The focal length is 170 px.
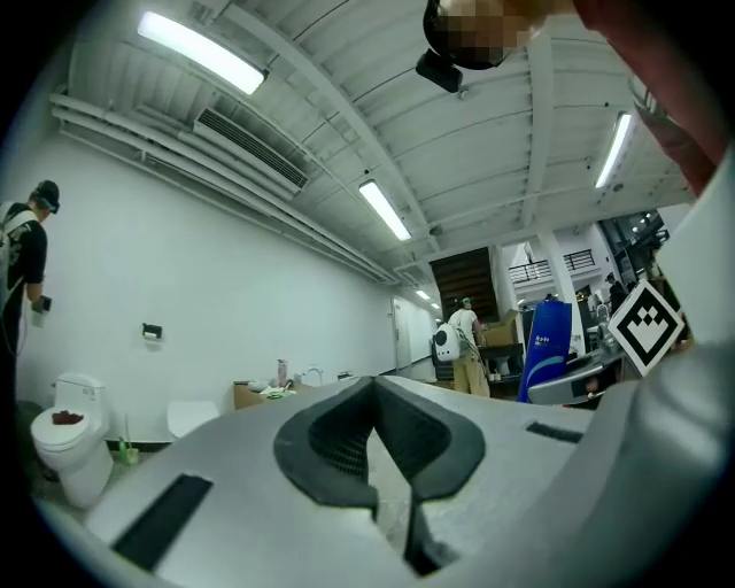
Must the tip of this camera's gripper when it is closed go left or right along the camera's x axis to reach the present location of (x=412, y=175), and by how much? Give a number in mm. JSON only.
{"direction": "right", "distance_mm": 519}

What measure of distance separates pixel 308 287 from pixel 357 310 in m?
1.242

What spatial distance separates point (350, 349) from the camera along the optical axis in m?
3.032

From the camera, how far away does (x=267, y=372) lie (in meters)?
1.702

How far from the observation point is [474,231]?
2981mm

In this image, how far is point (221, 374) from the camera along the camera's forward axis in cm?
128.6

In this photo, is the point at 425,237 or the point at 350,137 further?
the point at 425,237

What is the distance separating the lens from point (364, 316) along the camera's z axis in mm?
3608

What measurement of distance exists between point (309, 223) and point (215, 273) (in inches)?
49.33

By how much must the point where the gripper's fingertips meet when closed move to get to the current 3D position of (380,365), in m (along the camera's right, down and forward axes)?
(0.240, 1.662, 3.654)

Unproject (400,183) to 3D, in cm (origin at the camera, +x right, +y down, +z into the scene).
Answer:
(34.2, -121.1, 175.6)

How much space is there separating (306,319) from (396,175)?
2159 millimetres

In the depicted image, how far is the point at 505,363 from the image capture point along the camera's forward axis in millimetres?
2387

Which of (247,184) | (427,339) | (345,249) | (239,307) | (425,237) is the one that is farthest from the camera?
(427,339)

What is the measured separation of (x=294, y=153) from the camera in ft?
4.821

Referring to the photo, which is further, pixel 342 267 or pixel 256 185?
pixel 342 267

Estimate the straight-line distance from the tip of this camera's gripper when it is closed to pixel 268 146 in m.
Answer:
2.037

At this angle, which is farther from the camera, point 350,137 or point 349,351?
point 349,351

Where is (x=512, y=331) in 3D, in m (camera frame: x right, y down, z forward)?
(2.440, 0.697, 2.434)

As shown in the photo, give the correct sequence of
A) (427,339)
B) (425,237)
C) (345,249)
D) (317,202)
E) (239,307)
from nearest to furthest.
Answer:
(239,307)
(317,202)
(345,249)
(425,237)
(427,339)

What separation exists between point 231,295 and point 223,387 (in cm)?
94.3

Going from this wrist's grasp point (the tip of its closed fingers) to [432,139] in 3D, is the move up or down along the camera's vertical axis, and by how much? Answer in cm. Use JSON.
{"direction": "up", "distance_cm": 162.1}

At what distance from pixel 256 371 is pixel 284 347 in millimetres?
446

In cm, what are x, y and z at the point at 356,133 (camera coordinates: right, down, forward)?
(-12.8, -152.7, 134.2)

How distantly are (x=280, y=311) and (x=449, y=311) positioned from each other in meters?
4.140

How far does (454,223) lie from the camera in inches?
109.36

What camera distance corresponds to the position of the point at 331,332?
2719 mm
